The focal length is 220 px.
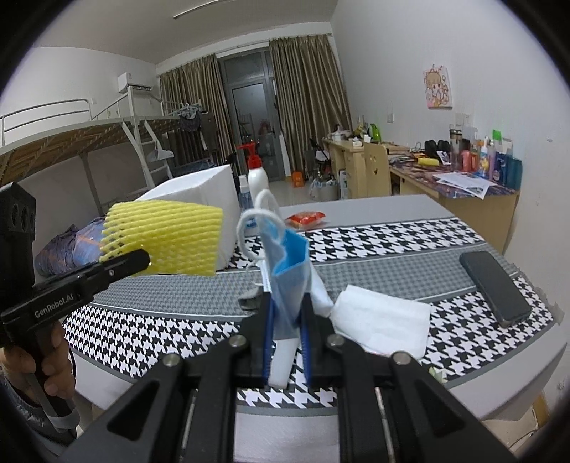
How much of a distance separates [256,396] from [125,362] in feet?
0.67

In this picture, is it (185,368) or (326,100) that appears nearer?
(185,368)

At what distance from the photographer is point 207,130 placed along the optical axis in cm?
314.2

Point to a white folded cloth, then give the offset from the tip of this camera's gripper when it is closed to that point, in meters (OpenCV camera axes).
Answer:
(385, 317), offset (0.113, 0.049, 0.092)

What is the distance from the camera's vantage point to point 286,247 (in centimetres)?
10.5

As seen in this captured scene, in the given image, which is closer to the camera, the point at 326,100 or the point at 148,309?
the point at 148,309

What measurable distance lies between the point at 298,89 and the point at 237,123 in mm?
1292

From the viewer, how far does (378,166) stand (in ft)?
3.51

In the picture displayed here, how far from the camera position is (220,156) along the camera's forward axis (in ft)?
12.04

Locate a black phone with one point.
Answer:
(493, 287)

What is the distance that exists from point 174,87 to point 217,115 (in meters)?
1.20

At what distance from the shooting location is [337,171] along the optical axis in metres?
2.62

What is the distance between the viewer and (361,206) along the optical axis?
1.810 feet

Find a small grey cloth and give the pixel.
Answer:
(251, 299)

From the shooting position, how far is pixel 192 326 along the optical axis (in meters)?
0.28

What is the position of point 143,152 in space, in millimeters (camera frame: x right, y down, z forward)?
(-1453, -926, 1751)

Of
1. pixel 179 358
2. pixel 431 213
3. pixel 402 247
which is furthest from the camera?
pixel 431 213

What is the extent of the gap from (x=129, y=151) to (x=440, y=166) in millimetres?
3719

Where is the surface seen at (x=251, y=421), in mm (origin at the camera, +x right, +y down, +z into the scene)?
(-32, 169, 154)

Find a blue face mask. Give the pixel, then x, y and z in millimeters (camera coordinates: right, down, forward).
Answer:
(287, 260), at (1, 9, 105)

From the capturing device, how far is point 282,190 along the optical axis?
3484 millimetres

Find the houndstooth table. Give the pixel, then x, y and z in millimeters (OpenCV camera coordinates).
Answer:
[374, 235], at (178, -14, 414)
